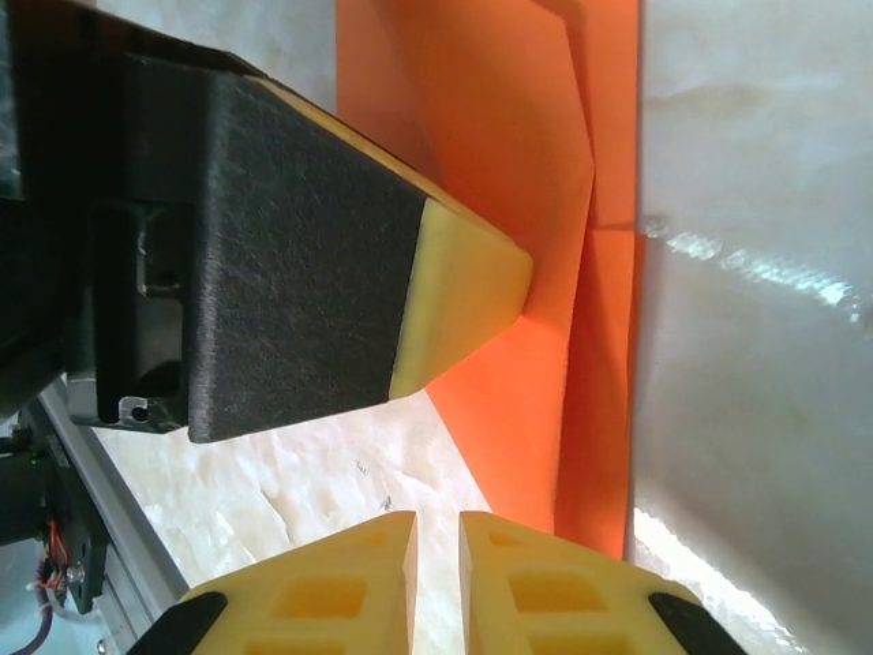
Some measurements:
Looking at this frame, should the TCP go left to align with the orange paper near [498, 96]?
nope
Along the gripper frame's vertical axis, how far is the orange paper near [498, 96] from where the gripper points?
up 6.8cm
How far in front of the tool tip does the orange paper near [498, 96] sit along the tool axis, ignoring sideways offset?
about 6.8cm
